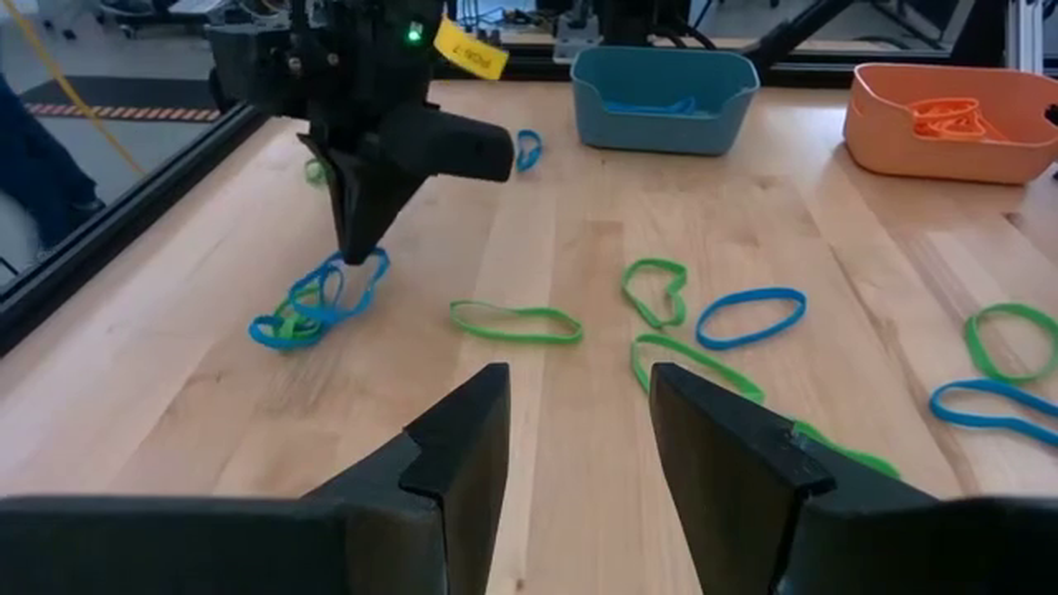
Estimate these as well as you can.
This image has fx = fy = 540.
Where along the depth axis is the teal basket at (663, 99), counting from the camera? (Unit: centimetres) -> Roughly 52.0 centimetres.
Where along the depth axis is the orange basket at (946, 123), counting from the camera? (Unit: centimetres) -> Roughly 42.0 centimetres.
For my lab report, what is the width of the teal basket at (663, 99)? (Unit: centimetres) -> The teal basket at (663, 99): about 14.2 centimetres.
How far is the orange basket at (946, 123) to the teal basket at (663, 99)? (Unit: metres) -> Around 0.231 metres, point to point.
